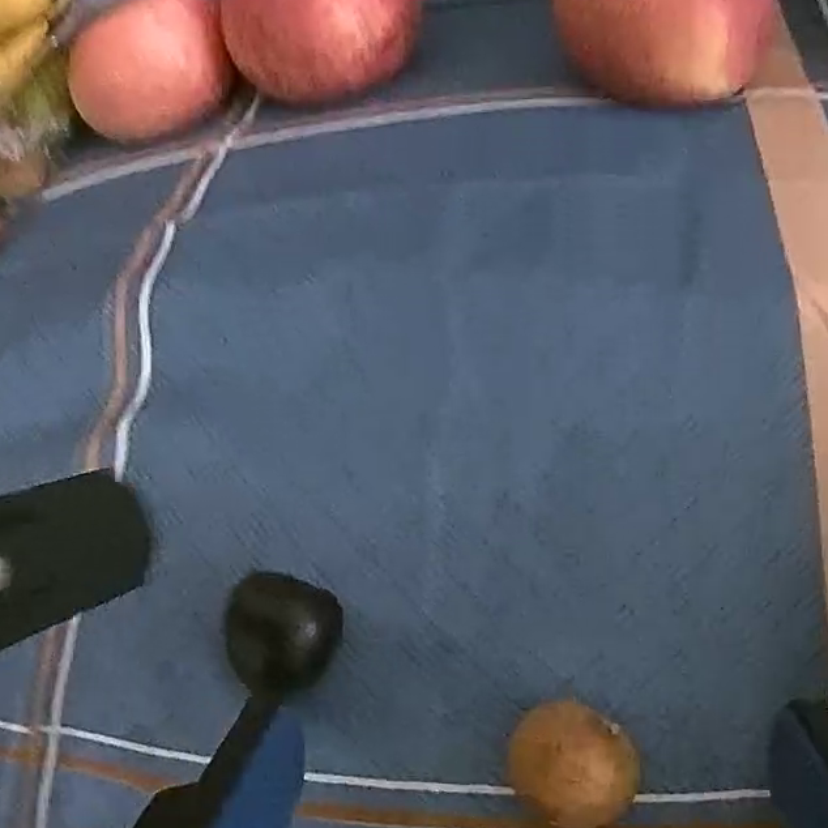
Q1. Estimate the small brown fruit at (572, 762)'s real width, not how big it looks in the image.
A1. 2.7 cm

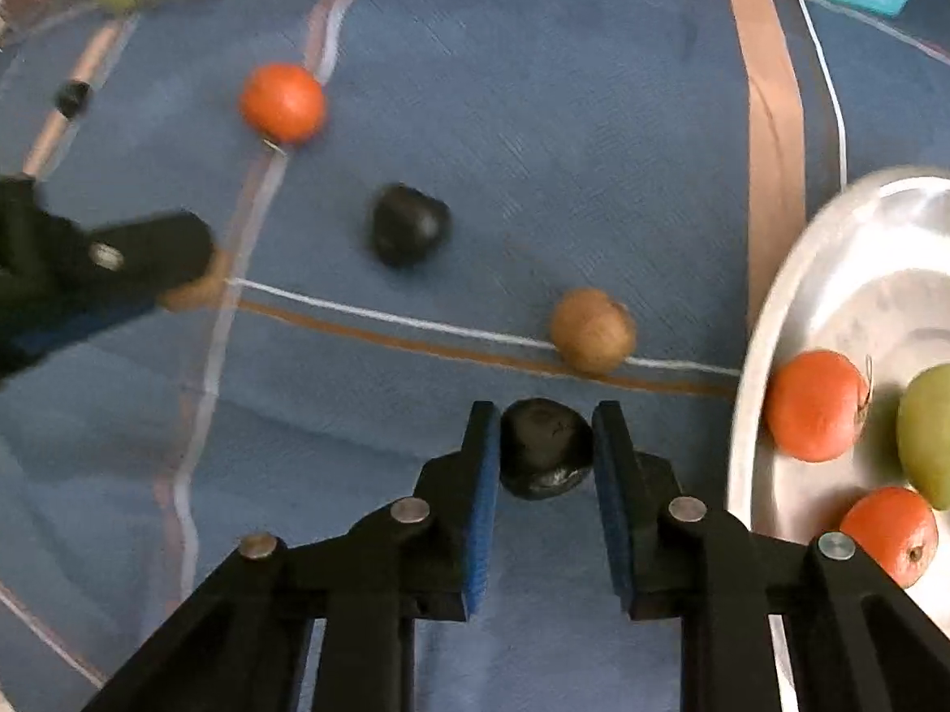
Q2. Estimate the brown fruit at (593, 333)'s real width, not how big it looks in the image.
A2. 2.6 cm

